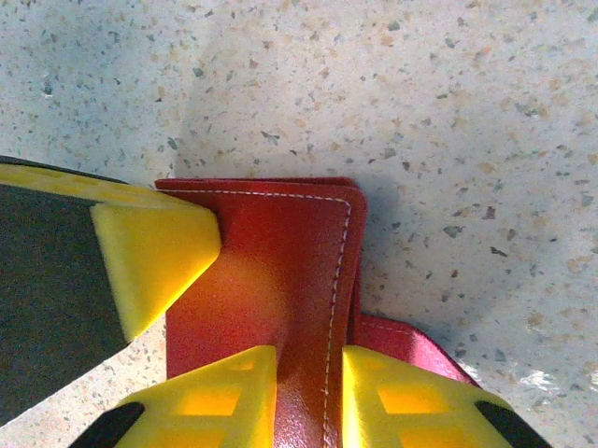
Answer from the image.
(1) What depth does the camera see point (316, 274) at?
Solution: ~10.1 cm
(2) which is nearer, point (363, 409) or point (169, 128)
Solution: Point (363, 409)
(3) What depth would a depth sensor at the camera report for point (306, 386)?
Solution: ~10.7 cm
(4) Work out whether point (417, 396) or point (347, 205) is the more distant one.
Solution: Point (347, 205)
(5) i need the depth for point (181, 301)
Solution: ~12.9 cm
(6) Could you work out the distance between point (347, 205) and point (316, 274)?
Solution: ~2.1 cm
